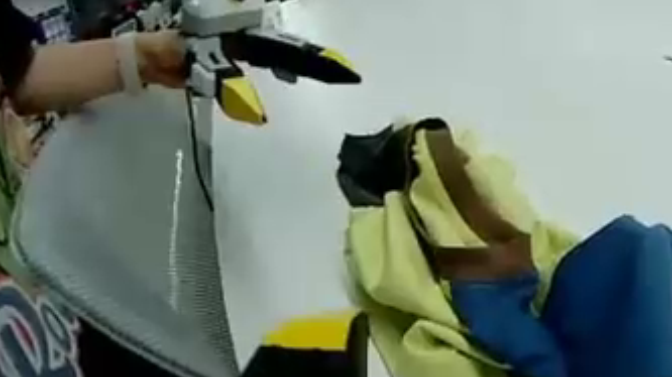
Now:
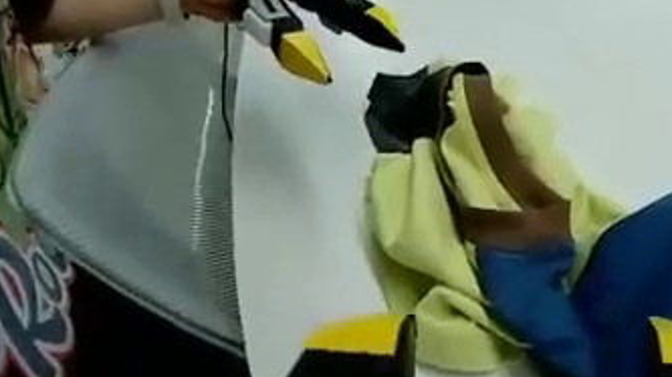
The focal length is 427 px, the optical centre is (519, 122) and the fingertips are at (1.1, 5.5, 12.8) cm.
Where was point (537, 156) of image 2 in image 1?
[497, 196]
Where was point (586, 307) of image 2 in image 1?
[556, 325]
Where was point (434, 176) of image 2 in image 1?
[406, 224]
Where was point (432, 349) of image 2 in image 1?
[416, 375]
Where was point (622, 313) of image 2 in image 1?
[589, 326]
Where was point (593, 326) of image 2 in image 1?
[564, 341]
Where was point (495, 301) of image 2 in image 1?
[472, 328]
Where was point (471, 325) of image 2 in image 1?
[453, 352]
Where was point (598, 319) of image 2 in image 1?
[567, 334]
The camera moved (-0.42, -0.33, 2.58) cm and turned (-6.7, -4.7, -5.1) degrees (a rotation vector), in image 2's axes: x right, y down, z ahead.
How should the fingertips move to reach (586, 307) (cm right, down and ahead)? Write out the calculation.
Same point in image 1: (556, 325)
Lens distortion: too large to triangulate
Estimated depth ≈ 17.5 cm
Right of the camera ≈ 3.0 cm
Down from the camera ≈ 8.2 cm
Offset = (right, down, depth) - fingertips = (3.0, 8.2, 17.5) - (1.1, 5.5, 12.8) = (1.9, 2.7, 4.7) cm
Between the fingers? no
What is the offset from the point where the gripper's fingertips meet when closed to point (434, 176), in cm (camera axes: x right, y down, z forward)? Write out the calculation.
Same point in image 1: (406, 224)
Lens distortion: too large to triangulate
Estimated depth ≈ 24.3 cm
Right of the camera = (x - centre x) * depth / focal length = (434 - 519) * 24.3 / 427 = -4.8 cm
Down from the camera = (y - centre y) * depth / focal length = (176 - 122) * 24.3 / 427 = 3.1 cm
Offset = (right, down, depth) - fingertips = (-4.8, 3.1, 24.3) - (1.1, 5.5, 12.8) = (-5.9, -2.4, 11.5) cm
Between the fingers? no
